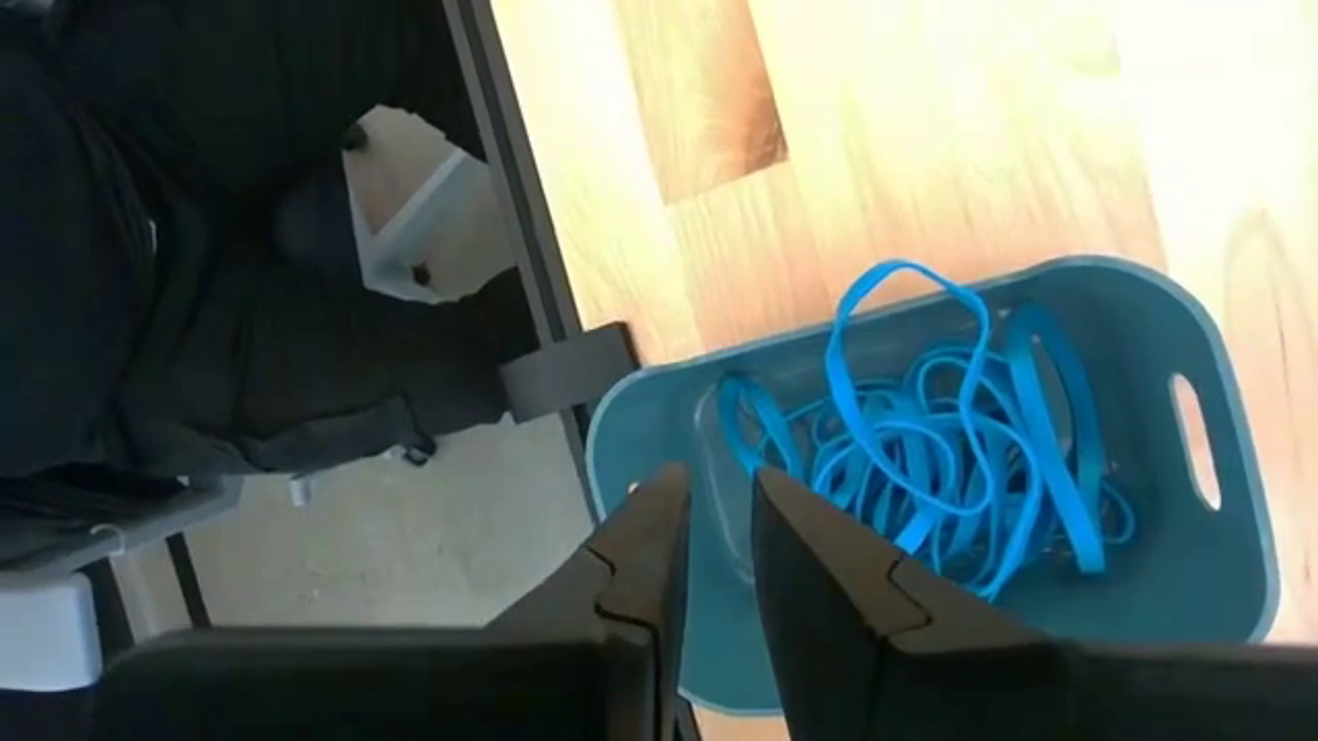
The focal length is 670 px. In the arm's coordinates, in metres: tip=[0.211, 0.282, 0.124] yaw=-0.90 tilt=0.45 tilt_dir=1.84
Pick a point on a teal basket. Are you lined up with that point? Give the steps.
Teal basket: pixel (1164, 332)
Going straight down, the gripper lands at: (827, 383)
Gap right in the image ~ 0.077 m
Gap up in the image ~ 0.021 m
Image right, in the arm's axes = (cos(yaw), sin(yaw)) = (cos(-0.90), sin(-0.90)) = (0.622, -0.783)
Image up, in the arm's axes = (-sin(yaw), cos(yaw)) = (0.783, 0.622)
Move = gap right * image right + gap up * image up = 0.077 * (0.622, -0.783) + 0.021 * (0.783, 0.622) = (0.064, -0.047) m
New position = tip + move = (0.211, 0.282) + (0.064, -0.047) = (0.275, 0.235) m
Length of the move = sqrt(0.064**2 + (-0.047)**2) = 0.079 m
Lined up (within 0.02 m)? 0.079 >= 0.02, so no
